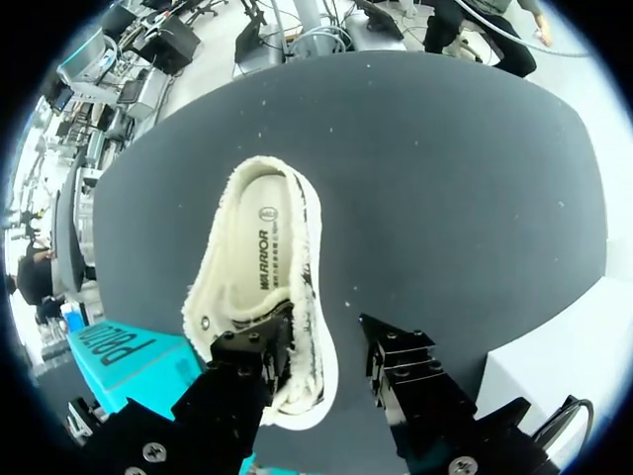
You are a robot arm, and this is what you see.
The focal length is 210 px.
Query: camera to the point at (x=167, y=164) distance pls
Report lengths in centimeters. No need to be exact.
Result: The camera is 22 cm from the point at (x=167, y=164).
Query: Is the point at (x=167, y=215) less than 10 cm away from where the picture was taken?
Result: no
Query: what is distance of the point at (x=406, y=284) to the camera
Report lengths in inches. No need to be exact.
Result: I'd say 7 in.
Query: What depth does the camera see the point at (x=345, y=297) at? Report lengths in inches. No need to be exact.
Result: 7 in, roughly.
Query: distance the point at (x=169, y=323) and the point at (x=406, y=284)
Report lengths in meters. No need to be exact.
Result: Estimated: 0.32 m.
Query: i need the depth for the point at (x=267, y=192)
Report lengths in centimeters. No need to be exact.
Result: The camera is 16 cm from the point at (x=267, y=192).
